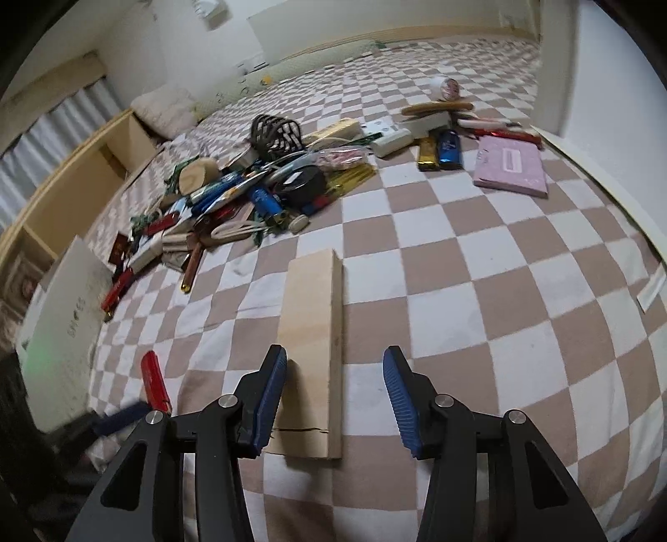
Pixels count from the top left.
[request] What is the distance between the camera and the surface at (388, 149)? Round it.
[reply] around 24 centimetres
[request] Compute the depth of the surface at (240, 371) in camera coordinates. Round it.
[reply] around 15 centimetres
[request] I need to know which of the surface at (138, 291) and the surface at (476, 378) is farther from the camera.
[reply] the surface at (138, 291)
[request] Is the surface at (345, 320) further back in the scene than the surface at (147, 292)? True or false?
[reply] false
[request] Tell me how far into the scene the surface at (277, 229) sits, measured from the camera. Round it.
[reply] around 23 centimetres
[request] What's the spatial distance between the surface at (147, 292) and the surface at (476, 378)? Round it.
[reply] around 35 centimetres
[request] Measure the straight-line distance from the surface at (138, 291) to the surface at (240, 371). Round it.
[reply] around 26 centimetres
